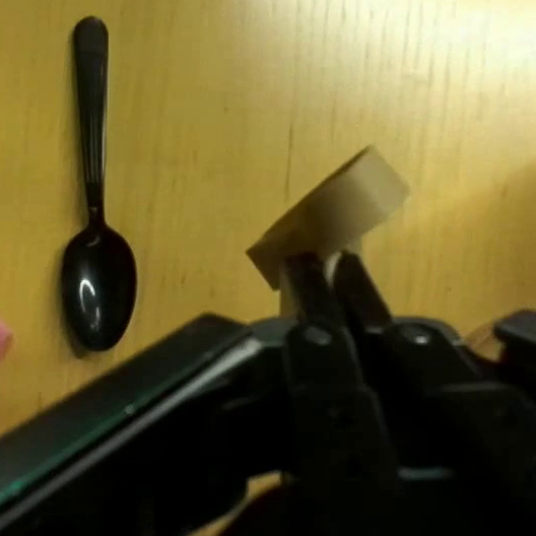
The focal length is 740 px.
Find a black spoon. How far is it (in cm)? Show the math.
Pixel: (96, 270)
Edges: (97, 18), (97, 351)
Apparent size = 351 - 18 = 333 px
Physical size ~ 15.7 cm
Depth = focal length * physical size / apparent size = 740 * 15.7 / 333 = 34.9 cm
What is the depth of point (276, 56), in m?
0.36
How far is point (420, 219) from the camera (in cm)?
35.9
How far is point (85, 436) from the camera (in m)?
0.10
